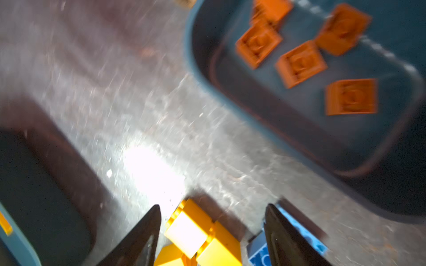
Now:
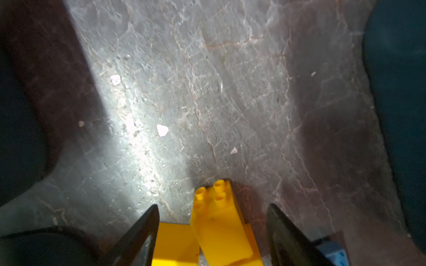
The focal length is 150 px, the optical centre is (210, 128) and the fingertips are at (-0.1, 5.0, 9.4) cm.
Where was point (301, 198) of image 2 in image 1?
[239, 186]
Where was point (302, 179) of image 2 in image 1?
[233, 173]
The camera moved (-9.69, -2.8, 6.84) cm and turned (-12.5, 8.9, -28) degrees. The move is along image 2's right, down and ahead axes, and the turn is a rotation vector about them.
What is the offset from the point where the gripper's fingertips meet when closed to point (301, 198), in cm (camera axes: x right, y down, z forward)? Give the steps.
In image 1: (239, 186)
Lens distortion: small
With the camera's turn undone = (239, 186) rotated by (12.5, -8.9, 28) degrees = (194, 153)
Shift in x = 194 − 301 = -107 px
Pixels from centre = 194 − 210 = -16 px
Depth = (focal length × move right − pixels from centre × move ahead) ÷ shift = (150 × (-9.69) − (-16) × 6.84) ÷ (-107) = (-1453.5 − (-109.44)) ÷ (-107) = -1344.06 ÷ (-107) = 12.6 cm
Right of the camera ≈ 7.8 cm
Down from the camera ≈ 5.5 cm
From the fingertips = (right, down, depth) − fingertips = (7.8, 5.5, 12.6) − (-0.1, 5.0, 9.4) = (7.9, 0.5, 3.2) cm
Between the fingers? no
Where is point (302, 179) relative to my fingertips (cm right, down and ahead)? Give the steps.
In image 1: (233, 173)
Lens distortion: small
With the camera's turn undone = (233, 173) rotated by (12.5, -8.9, 28) degrees = (195, 140)
Shift in x = 195 − 302 = -107 px
Pixels from centre = 195 − 210 = -15 px
Depth = (focal length × move right − pixels from centre × move ahead) ÷ shift = (150 × (-9.69) − (-15) × 6.84) ÷ (-107) = (-1453.5 − (-102.6)) ÷ (-107) = -1350.9 ÷ (-107) = 12.6 cm
Right of the camera ≈ 7.8 cm
Down from the camera ≈ 4.0 cm
From the fingertips = (right, down, depth) − fingertips = (7.8, 4.0, 12.6) − (-0.1, 5.0, 9.4) = (7.9, -1.0, 3.2) cm
Between the fingers? no
